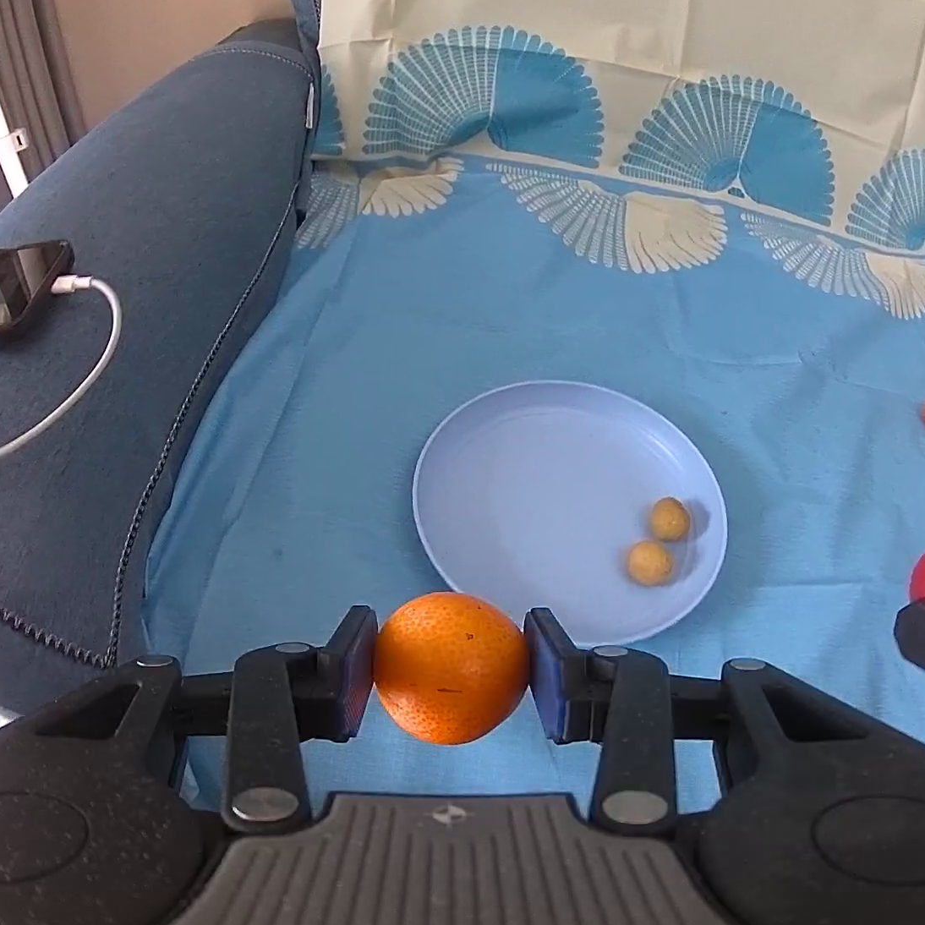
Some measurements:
(1) When the orange fruit at 451,658 is moved to the pale blue plate at 535,489, is the motion up or down in the image?
A: down
B: up
Solution: B
(2) Considering the gripper fingers open to 35 cm, is the pale blue plate at 535,489 too wide to fit between them?
A: Yes
B: No
Solution: B
(3) Camera-relative depth: does the pale blue plate at 535,489 move closer or farther to get to the orange fruit at 451,658?
A: closer
B: farther
Solution: A
